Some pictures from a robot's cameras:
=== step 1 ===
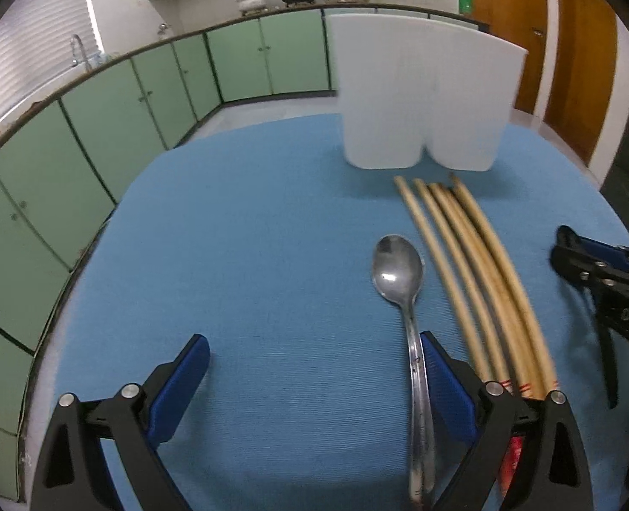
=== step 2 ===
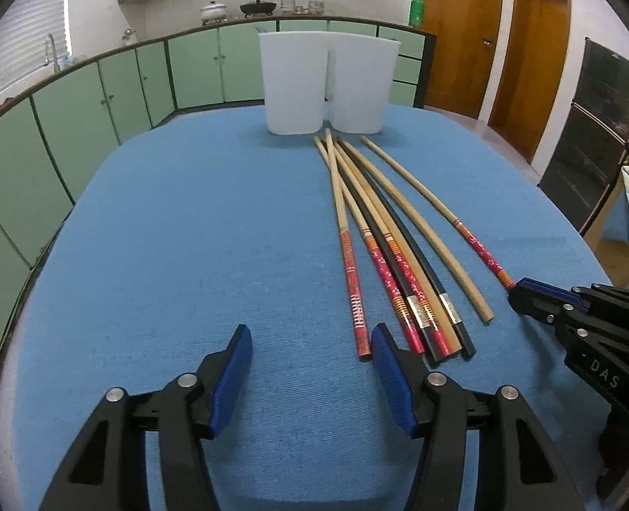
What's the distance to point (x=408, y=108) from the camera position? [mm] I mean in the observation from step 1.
155 millimetres.

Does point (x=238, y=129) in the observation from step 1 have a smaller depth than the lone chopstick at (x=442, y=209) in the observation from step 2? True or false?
False.

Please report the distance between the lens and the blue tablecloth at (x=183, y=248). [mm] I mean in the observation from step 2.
160 millimetres.

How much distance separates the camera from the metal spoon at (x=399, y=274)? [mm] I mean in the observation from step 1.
136 millimetres.

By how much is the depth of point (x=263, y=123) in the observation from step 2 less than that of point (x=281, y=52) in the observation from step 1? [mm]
1196 millimetres.

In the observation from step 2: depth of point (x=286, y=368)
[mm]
115 millimetres.

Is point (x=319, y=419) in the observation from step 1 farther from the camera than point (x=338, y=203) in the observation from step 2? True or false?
False.

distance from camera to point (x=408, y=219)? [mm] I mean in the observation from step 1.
172 millimetres.

